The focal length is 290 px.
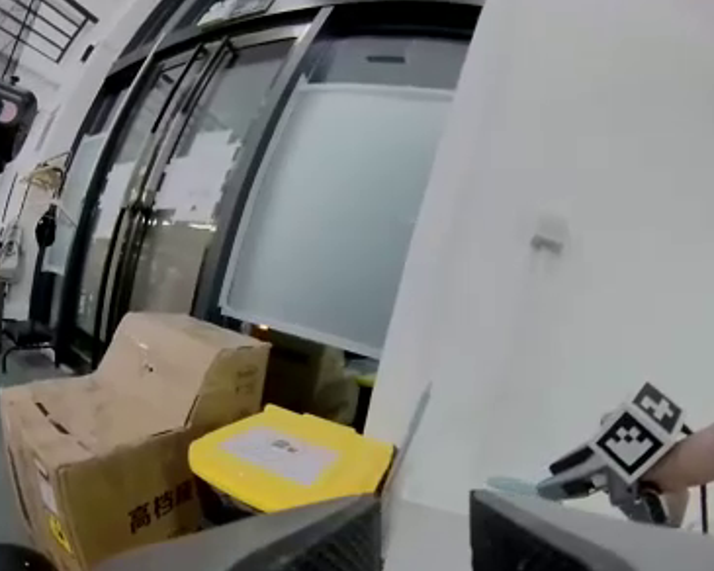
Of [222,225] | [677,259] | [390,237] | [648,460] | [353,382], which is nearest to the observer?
[648,460]

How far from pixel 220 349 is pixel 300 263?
1.941 feet

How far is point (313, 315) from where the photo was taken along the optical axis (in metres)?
1.29

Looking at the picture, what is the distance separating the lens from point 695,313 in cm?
53.4

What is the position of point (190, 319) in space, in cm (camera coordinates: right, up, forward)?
(-66.7, -11.3, 115.7)

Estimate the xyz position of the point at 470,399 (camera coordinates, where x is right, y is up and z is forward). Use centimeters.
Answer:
(29.9, -30.2, 70.7)

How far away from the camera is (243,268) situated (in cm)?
145.1

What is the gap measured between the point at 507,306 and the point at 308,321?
2.760 ft

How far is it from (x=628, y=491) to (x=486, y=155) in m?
0.89

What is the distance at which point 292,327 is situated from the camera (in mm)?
1306

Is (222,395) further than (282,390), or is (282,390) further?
(282,390)

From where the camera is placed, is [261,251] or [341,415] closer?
[261,251]

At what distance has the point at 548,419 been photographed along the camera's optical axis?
0.63 m

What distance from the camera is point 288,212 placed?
1416 mm

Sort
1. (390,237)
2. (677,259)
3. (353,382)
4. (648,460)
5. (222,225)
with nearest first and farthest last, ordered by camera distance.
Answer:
(648,460), (677,259), (390,237), (222,225), (353,382)

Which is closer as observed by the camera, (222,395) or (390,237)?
(222,395)

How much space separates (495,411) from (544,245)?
0.49m

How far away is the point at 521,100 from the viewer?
0.82 meters

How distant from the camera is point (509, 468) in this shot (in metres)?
0.64

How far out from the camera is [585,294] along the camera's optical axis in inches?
26.17

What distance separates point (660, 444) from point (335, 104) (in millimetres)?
1712

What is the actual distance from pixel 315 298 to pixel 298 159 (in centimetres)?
68.9

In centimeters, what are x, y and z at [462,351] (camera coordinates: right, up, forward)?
(27.8, -17.0, 73.7)
